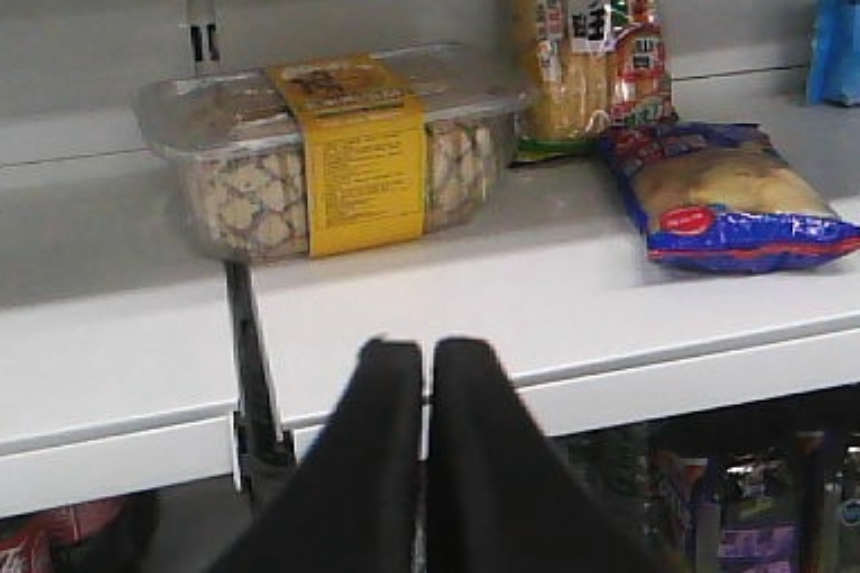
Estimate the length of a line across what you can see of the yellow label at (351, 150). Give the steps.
Actual span ≈ 7.0 cm
Edge pixels: (306, 162), (422, 133)
Apparent span = sqrt((422 - 306)^2 + (162 - 133)^2) = 120 px
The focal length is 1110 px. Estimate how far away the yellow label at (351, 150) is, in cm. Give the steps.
Distance = focal length * actual span / apparent span = 1110 * 7.0 / 120 = 64.8 cm
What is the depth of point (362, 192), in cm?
65.4
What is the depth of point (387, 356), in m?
0.11
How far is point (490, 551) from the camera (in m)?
0.08
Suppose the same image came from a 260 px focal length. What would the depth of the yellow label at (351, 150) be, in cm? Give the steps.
Distance = focal length * actual span / apparent span = 260 * 7.0 / 120 = 15.2 cm
